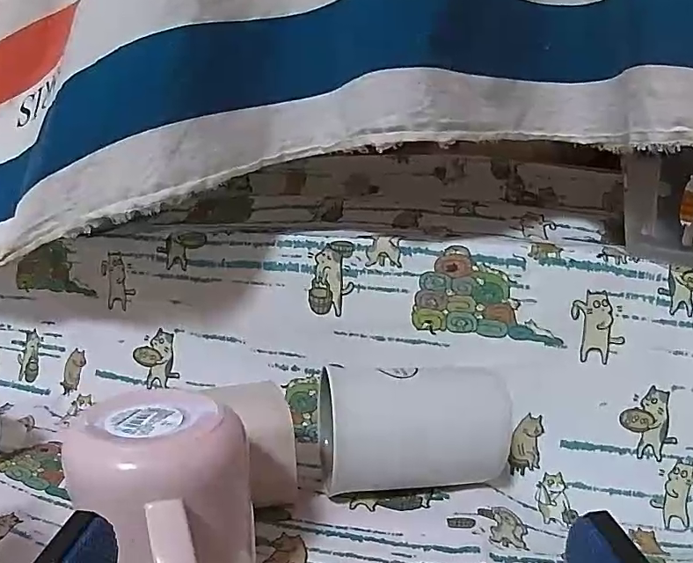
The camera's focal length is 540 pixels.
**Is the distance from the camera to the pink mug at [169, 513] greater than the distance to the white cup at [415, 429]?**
No.

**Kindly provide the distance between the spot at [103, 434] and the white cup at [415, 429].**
6.7 inches.

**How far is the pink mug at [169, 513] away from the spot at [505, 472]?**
9.9 inches.

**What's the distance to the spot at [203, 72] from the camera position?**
12.8 inches.

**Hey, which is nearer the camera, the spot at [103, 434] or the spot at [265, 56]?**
The spot at [103, 434].

